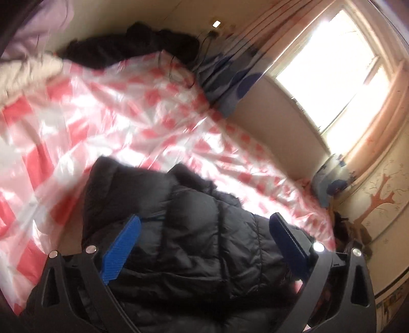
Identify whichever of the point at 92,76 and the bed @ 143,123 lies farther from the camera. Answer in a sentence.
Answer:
Between the point at 92,76 and the bed @ 143,123, the greater distance from the camera belongs to the bed @ 143,123.
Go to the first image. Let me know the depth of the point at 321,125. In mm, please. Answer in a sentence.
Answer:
Measured from the camera, the point at 321,125 is 1004 millimetres away.
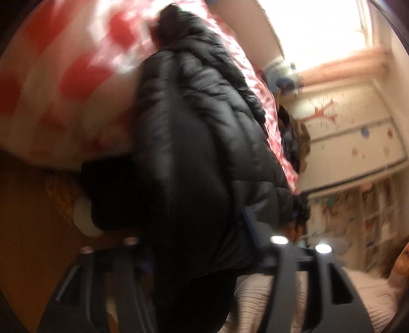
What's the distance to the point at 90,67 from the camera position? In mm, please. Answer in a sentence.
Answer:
Relative to the camera, the point at 90,67 sits at a depth of 99 millimetres.
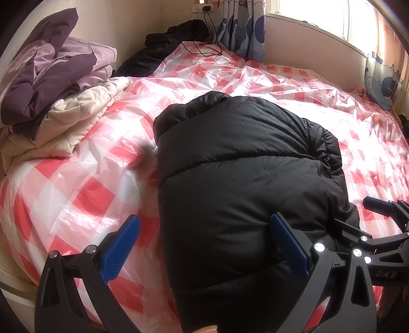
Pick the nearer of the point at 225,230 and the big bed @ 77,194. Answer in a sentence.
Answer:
Depth-wise, of the point at 225,230 and the big bed @ 77,194, the nearer is the point at 225,230.
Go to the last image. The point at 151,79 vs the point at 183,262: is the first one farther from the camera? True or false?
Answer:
True.
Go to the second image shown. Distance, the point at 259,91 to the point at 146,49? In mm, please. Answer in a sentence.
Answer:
The distance from the point at 259,91 to the point at 146,49 is 1161 millimetres.
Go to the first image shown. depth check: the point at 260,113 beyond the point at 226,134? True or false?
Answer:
True.
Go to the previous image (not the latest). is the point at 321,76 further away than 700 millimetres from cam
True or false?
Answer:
True.
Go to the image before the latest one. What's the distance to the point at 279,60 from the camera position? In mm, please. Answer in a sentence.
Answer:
The point at 279,60 has a depth from the camera of 1201 millimetres.
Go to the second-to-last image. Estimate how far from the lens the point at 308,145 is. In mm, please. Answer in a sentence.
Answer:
The point at 308,145 appears at a camera distance of 1548 millimetres.
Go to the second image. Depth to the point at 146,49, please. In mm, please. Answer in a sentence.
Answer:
Measured from the camera, the point at 146,49 is 162 millimetres away.
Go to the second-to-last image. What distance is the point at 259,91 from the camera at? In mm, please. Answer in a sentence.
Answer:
Looking through the camera, the point at 259,91 is about 1087 millimetres away.
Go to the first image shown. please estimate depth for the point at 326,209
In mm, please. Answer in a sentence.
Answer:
The point at 326,209 sits 1002 millimetres from the camera.
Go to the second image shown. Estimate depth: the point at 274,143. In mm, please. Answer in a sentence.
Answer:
The camera is separated from the point at 274,143 by 969 millimetres.
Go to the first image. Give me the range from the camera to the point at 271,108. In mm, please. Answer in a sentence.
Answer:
The distance from the camera to the point at 271,108 comes out to 879 millimetres.
